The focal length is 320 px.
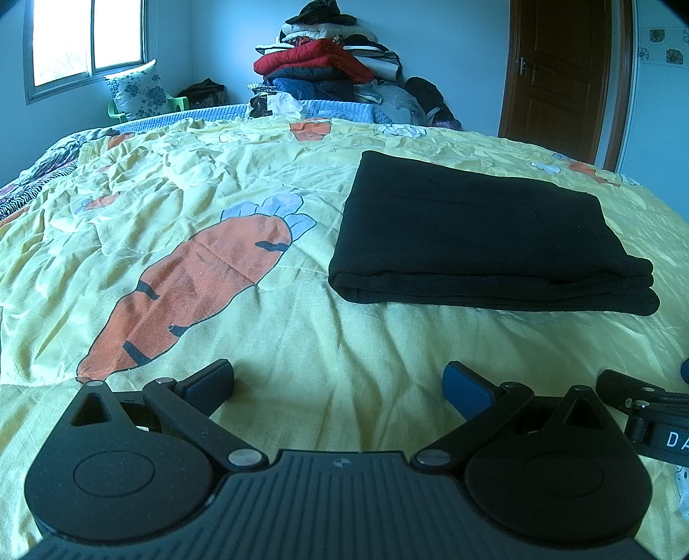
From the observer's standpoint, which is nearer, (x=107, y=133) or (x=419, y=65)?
(x=107, y=133)

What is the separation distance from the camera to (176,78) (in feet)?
6.695

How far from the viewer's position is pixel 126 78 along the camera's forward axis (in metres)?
1.417

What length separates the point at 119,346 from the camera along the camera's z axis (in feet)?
0.512

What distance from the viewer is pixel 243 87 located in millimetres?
2255

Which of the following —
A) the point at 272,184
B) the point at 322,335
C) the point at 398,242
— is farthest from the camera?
the point at 272,184

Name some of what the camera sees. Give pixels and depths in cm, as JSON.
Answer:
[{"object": "yellow carrot-print quilt", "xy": [172, 181], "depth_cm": 36.9}, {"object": "black pants", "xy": [482, 237], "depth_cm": 20.9}]

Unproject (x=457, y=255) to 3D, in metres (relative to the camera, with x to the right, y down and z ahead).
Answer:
(0.070, -0.020, 0.182)

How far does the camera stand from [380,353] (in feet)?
0.527

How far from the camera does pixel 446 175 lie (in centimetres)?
30.3

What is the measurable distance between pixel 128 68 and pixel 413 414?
8.959ft

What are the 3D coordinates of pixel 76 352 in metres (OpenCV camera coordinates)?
(-0.164, 0.040, 0.148)

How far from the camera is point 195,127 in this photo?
2.145 ft

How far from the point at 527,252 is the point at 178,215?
1.006ft

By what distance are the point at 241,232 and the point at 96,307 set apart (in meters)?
0.133

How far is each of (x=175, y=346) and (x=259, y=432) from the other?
2.85 inches

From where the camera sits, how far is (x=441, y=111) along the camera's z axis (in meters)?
1.938

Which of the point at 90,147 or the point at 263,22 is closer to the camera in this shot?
the point at 90,147
